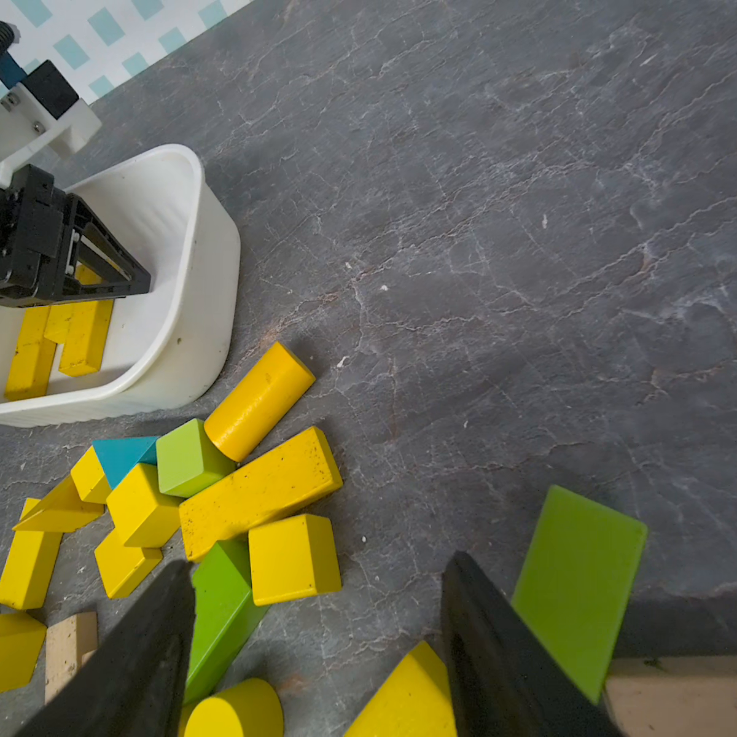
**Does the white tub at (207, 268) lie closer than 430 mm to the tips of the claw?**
yes

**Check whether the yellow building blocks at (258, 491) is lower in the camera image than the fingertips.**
No.

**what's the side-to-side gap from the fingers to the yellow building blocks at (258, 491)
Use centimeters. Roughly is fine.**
Maybe 3 cm to the left.

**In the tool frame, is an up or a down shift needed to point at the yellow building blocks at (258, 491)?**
It's down in the gripper's frame.

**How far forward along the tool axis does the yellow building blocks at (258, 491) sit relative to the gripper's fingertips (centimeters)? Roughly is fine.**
Approximately 10 cm.

